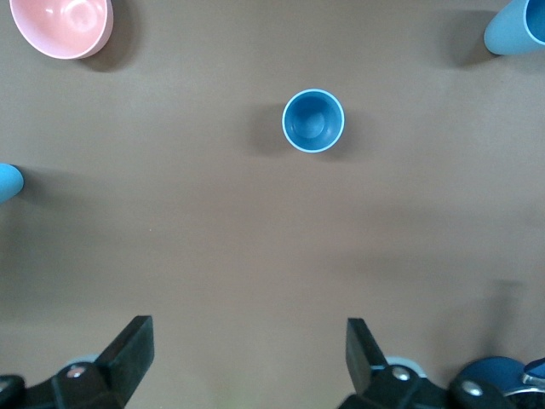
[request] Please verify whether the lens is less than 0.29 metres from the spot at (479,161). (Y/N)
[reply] N
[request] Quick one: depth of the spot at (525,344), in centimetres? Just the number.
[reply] 59.1
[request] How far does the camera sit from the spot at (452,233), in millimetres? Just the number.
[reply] 549
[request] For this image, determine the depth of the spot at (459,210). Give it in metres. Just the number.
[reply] 0.540
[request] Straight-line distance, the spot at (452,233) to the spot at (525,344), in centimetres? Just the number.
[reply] 26.1
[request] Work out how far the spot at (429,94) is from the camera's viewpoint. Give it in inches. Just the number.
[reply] 19.7
